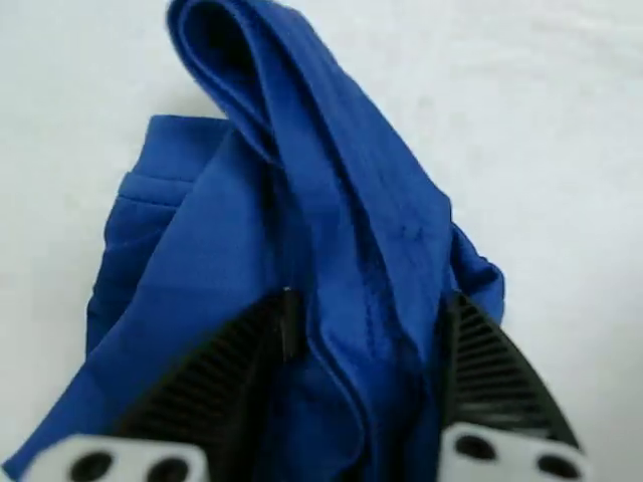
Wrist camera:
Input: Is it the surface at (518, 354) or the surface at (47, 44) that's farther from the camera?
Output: The surface at (47, 44)
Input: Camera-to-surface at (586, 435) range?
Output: About 13.5 centimetres
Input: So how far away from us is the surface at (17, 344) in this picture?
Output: About 14.9 centimetres
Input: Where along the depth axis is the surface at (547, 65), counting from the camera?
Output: About 11.3 centimetres
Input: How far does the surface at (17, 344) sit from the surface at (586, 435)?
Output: About 17.9 centimetres
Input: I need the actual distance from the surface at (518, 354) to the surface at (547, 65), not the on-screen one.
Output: About 7.0 centimetres
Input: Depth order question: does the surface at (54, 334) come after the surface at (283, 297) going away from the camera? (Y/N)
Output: Y
